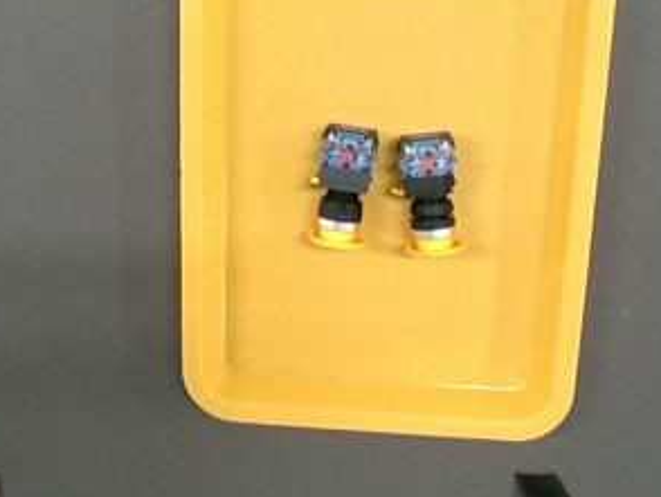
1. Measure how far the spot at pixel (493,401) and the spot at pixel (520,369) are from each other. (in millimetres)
29
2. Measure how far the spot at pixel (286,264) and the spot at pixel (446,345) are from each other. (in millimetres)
125
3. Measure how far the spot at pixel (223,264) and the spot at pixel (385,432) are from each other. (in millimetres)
171
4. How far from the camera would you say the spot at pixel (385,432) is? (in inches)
25.2
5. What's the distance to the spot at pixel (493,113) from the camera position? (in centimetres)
57.1
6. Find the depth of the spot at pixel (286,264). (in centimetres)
60.7
